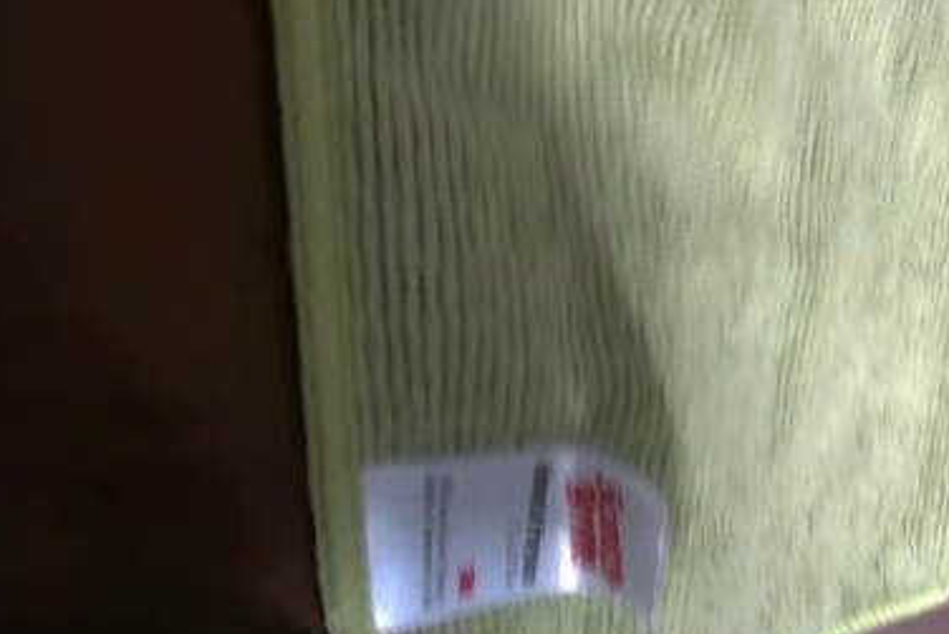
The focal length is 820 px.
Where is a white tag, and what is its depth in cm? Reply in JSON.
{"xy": [498, 526], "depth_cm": 10.3}
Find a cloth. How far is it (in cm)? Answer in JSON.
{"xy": [740, 231], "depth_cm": 12.2}
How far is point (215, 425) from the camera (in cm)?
8.1
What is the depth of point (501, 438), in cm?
10.2
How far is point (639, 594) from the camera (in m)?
0.12
